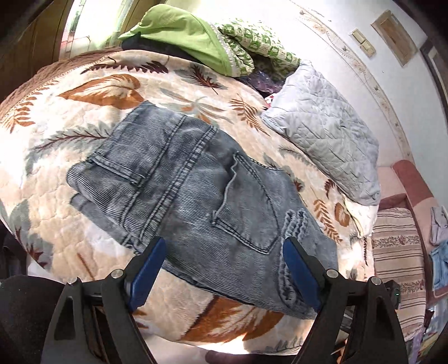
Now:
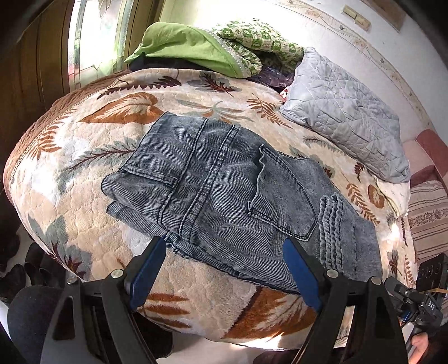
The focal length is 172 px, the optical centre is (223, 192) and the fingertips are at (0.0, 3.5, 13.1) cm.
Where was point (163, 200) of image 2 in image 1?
[127, 201]
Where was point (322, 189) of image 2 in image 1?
[290, 203]
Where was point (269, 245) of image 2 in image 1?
[229, 257]
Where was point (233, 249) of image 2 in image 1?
[193, 260]
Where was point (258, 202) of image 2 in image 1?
[223, 212]
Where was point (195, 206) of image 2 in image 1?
[159, 210]
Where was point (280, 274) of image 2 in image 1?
[238, 288]
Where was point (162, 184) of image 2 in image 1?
[128, 182]
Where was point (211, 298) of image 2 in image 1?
[168, 301]
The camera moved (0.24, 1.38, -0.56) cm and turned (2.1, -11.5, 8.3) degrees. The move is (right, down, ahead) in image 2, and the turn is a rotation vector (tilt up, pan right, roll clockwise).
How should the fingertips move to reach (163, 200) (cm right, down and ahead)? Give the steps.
In image 1: (127, 201)
Lens distortion: large, but it has little effect on this depth
Without the rotation = (127, 201) rotated by (-2.1, 11.5, -8.3) degrees = (170, 217)
Disparity in y = 217 − 200 = 17 px
Pixels from centre = 217 − 192 = 25 px
Depth = (focal length × move down − pixels from centre × move ahead) ÷ disparity = (172 × 1.38 − 25 × (-0.56)) ÷ 17 = (237.36 − (-14)) ÷ 17 = 251.36 ÷ 17 = 14.8 cm
Right of the camera ≈ -5.4 cm
Down from the camera ≈ 0.7 cm
From the fingertips = (right, down, depth) − fingertips = (-5.4, 0.7, 14.8) − (0.0, 3.5, 13.1) = (-5.4, -2.8, 1.7) cm
Between the fingers? no
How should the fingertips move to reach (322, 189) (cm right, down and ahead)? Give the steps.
In image 1: (290, 203)
Lens distortion: too large to triangulate
Depth by eye ≈ 27.4 cm
Right of the camera ≈ 18.0 cm
Down from the camera ≈ -0.6 cm
From the fingertips = (right, down, depth) − fingertips = (18.0, -0.6, 27.4) − (0.0, 3.5, 13.1) = (18.0, -4.1, 14.3) cm
Between the fingers? no
